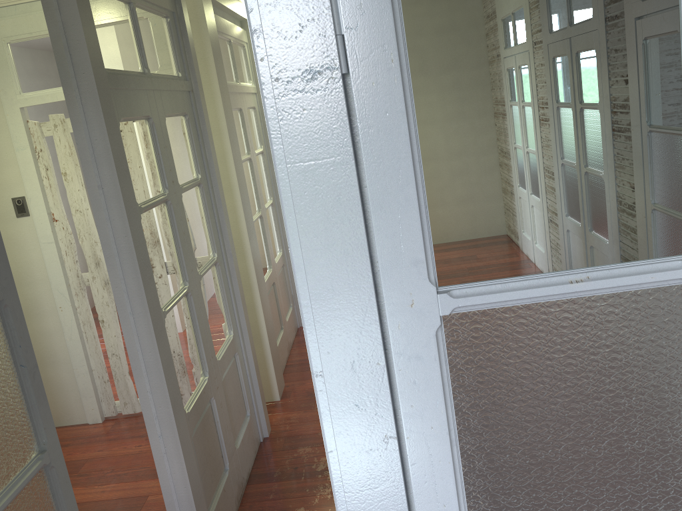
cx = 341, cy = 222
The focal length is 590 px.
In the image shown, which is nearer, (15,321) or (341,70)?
(341,70)

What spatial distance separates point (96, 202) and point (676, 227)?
184 cm

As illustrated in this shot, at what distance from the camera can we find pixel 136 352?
2.20 meters

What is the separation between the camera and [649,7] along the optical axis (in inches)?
30.2

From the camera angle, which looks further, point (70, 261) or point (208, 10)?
point (70, 261)

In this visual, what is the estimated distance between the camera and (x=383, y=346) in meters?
0.86

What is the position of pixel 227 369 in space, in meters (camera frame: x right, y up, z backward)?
(-0.61, -0.79, -3.15)

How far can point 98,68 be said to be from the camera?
6.68 feet

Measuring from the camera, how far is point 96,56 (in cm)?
203

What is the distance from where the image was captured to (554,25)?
30.6 inches

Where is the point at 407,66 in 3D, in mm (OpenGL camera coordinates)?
(90, 211, -799)

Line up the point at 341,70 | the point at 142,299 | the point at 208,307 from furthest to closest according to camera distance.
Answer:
1. the point at 208,307
2. the point at 142,299
3. the point at 341,70

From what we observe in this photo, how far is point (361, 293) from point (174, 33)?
258cm

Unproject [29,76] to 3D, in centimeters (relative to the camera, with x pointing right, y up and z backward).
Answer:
(-337, 159, -638)

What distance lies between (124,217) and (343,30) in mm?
1539

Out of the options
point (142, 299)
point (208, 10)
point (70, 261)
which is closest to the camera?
point (142, 299)

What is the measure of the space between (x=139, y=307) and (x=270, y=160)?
2979mm

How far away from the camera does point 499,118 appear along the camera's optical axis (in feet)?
2.65

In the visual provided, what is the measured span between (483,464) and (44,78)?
7.06 metres

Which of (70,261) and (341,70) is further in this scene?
(70,261)

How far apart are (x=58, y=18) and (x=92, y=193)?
1.93 ft

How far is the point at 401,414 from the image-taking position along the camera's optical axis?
2.92 ft

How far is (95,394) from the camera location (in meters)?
4.07
